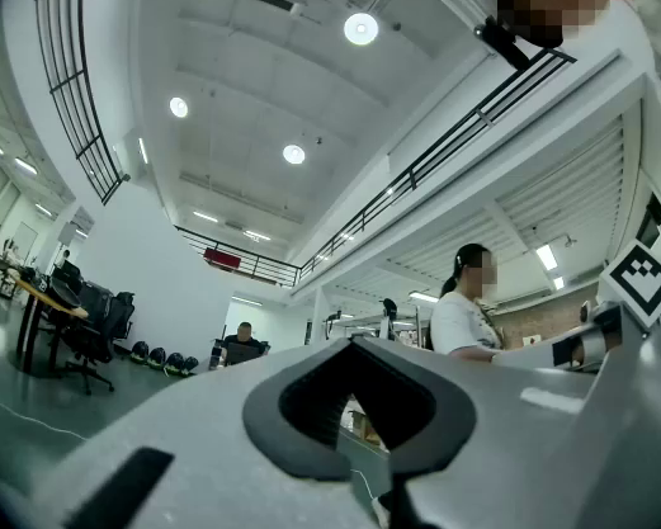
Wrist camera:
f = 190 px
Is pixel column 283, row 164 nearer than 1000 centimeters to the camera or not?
Yes
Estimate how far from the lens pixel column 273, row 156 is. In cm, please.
Approximately 447.0 centimeters
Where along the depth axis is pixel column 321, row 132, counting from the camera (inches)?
Approximately 148.0 inches
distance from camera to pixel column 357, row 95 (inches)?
Approximately 115.3 inches
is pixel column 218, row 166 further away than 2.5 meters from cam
Yes
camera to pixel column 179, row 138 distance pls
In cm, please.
Approximately 395.7 centimeters
